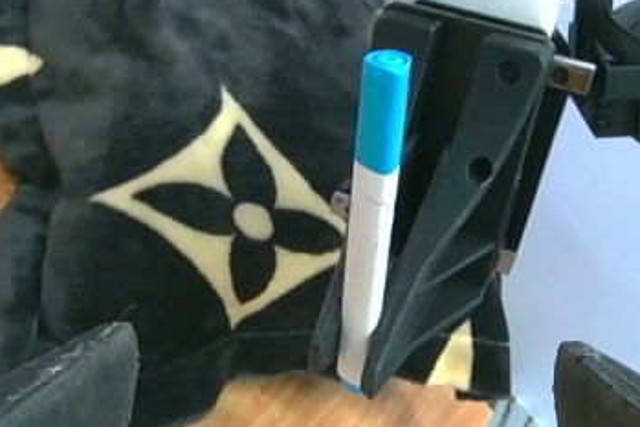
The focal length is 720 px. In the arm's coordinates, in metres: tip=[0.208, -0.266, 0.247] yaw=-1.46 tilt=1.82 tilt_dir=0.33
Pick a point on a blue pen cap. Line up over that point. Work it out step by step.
Blue pen cap: pixel (384, 68)
Where the gripper would land: below the picture
Gap right in the picture ≈ -0.021 m
Gap up in the picture ≈ 0.056 m
Picture right, in the arm's axes = (cos(yaw), sin(yaw)) = (cos(-1.46), sin(-1.46)) = (0.111, -0.994)
Picture up, in the arm's axes = (-sin(yaw), cos(yaw)) = (0.994, 0.111)
Move = gap right × picture right + gap up × picture up = -0.021 × (0.111, -0.994) + 0.056 × (0.994, 0.111) = (0.053, 0.027) m
Goal = tip + move = (0.208, -0.266) + (0.053, 0.027) = (0.261, -0.239) m
Distance to move = √(0.053² + 0.027²) = 0.059 m
Lined up already (within 0.02 m)? 0.059 ≥ 0.02, so no
